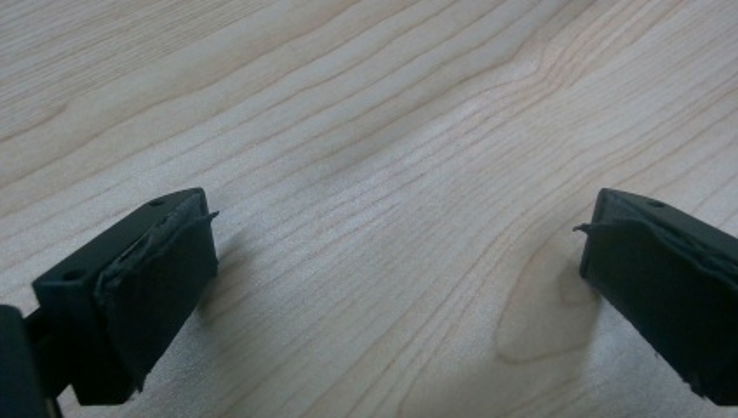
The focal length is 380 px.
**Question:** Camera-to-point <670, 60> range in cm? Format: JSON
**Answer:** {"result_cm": 12.5}

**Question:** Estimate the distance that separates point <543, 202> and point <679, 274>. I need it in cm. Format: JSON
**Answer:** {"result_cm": 4.5}

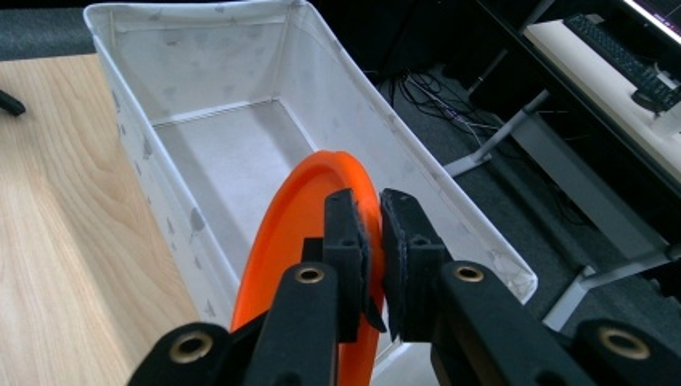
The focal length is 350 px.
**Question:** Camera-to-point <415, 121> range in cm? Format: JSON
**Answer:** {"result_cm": 183.9}

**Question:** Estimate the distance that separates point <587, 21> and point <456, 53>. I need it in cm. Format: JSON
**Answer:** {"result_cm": 91.3}

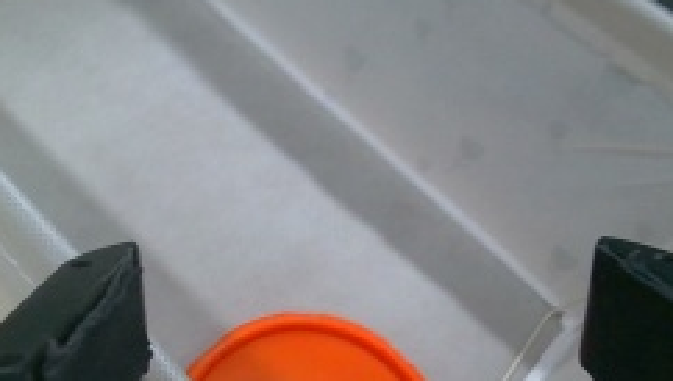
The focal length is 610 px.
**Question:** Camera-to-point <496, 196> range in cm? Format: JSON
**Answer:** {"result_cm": 40.0}

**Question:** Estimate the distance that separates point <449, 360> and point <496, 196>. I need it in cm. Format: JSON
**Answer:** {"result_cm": 11.2}

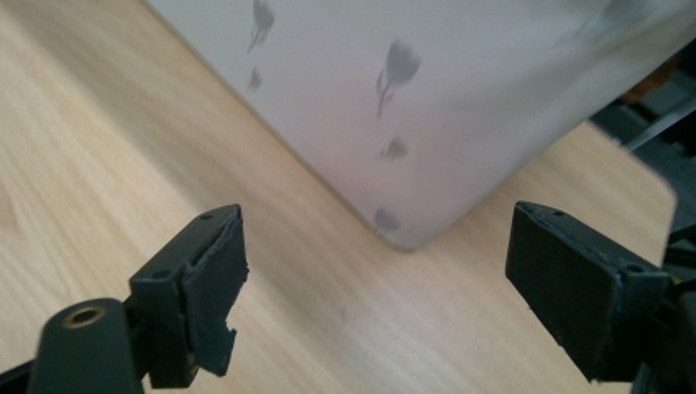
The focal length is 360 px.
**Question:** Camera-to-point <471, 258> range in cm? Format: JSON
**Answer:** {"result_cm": 26.5}

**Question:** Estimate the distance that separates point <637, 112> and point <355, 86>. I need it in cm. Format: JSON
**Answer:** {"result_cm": 216.0}

